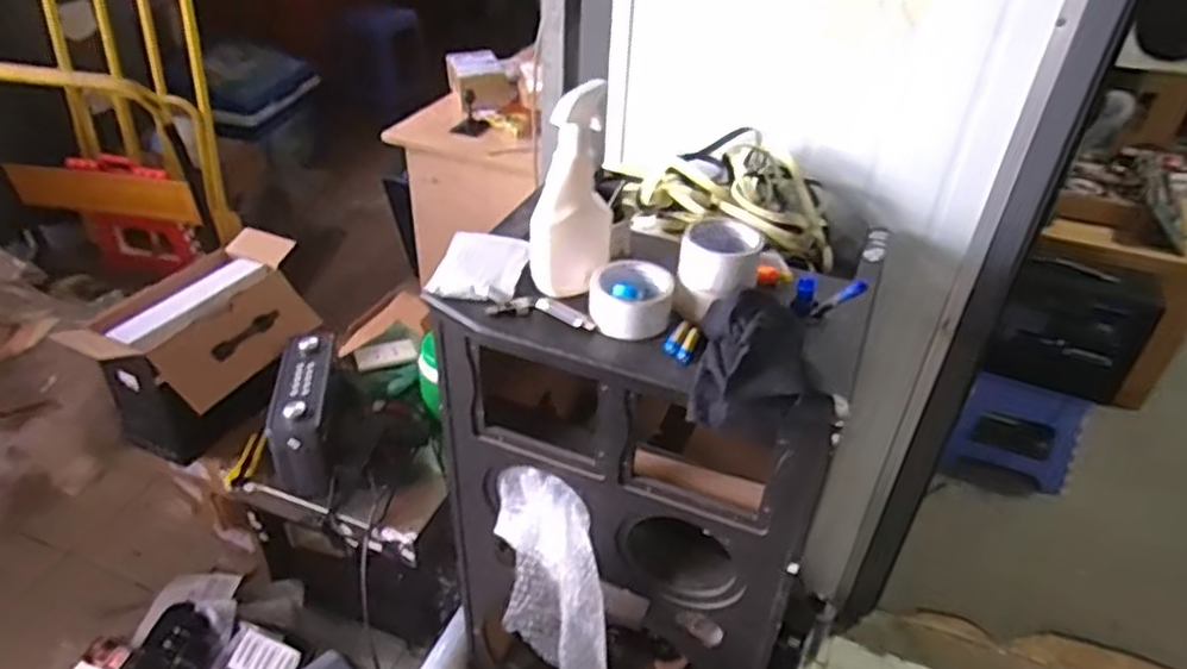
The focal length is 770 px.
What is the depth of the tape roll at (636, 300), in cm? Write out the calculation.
Endpoints: (588, 300), (673, 300)
Actual span ≈ 9.5 cm
Span in pixels = 673 − 588 = 85 px
Depth = focal length × actual span ÷ span in pixels = 770 × 9.5 ÷ 85 = 86.1 cm
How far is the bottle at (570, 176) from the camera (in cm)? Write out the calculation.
Endpoints: (581, 83), (568, 298)
Actual span ≈ 23.2 cm
Span in pixels = √((581 − 568)² + (298 − 83)²) = 215 px
Depth = focal length × actual span ÷ span in pixels = 770 × 23.2 ÷ 215 = 83.1 cm
